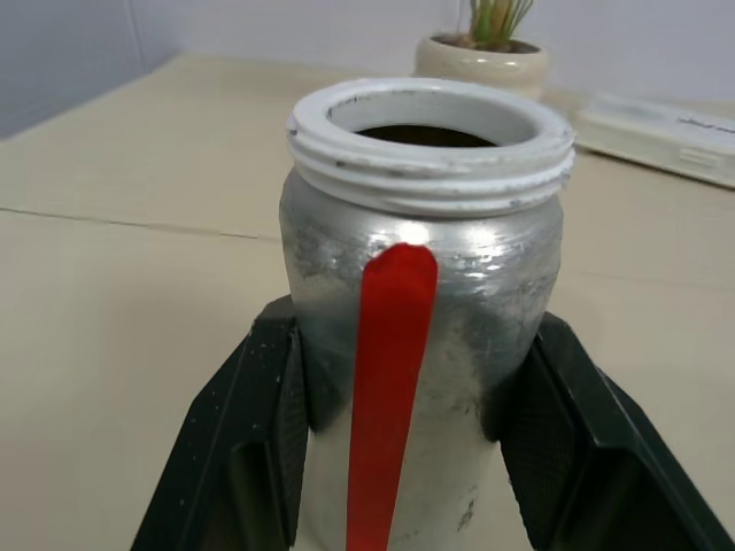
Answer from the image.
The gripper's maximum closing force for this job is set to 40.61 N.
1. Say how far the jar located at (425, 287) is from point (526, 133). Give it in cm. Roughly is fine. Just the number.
3
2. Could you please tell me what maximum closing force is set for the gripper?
The maximum closing force is set to 40.61 N.
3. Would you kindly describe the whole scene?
Two dark gripper fingers are on either side of a scuffed silver container with a white threaded rim and a red stripe down its front. Behind it is a pale tabletop with a small potted plant and a flat whitish object near a light-coloured wall.
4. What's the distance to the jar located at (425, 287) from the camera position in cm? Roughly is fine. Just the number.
6
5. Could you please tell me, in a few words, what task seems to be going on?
Gripping a metal container
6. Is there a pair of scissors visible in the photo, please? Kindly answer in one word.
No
